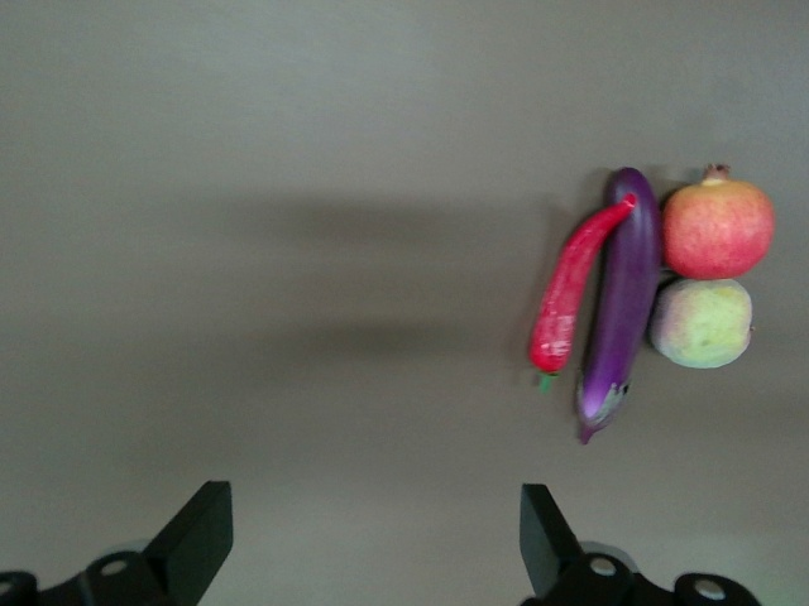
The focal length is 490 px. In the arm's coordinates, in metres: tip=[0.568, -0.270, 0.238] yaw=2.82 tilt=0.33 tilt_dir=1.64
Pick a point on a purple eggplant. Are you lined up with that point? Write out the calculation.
Purple eggplant: pixel (633, 249)
Going straight down, the gripper lands at: (355, 271)
Error right in the image ≈ 0.214 m
Error up in the image ≈ 0.016 m
Image right, in the arm's axes = (cos(yaw), sin(yaw)) = (cos(2.82), sin(2.82)) = (-0.949, 0.316)
Image up, in the arm's axes = (-sin(yaw), cos(yaw)) = (-0.316, -0.949)
Move = error right × image right + error up × image up = 0.214 × (-0.949, 0.316) + 0.016 × (-0.316, -0.949) = (-0.208, 0.052) m
New position = tip + move = (0.568, -0.270) + (-0.208, 0.052) = (0.360, -0.218) m
Distance to move = √((-0.208)² + 0.052²) = 0.214 m
Lined up (within 0.02 m)? 0.214 ≥ 0.02, so no
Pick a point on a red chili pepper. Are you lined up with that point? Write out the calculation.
Red chili pepper: pixel (551, 340)
Going straight down, the gripper lands at: (355, 271)
Error right in the image ≈ 0.160 m
Error up in the image ≈ -0.063 m
Image right, in the arm's axes = (cos(yaw), sin(yaw)) = (cos(2.82), sin(2.82)) = (-0.949, 0.316)
Image up, in the arm's axes = (-sin(yaw), cos(yaw)) = (-0.316, -0.949)
Move = error right × image right + error up × image up = 0.160 × (-0.949, 0.316) + (-0.063) × (-0.316, -0.949) = (-0.132, 0.110) m
New position = tip + move = (0.568, -0.270) + (-0.132, 0.110) = (0.436, -0.160) m
Distance to move = √((-0.132)² + 0.110²) = 0.172 m
Lined up (within 0.02 m)? 0.172 ≥ 0.02, so no
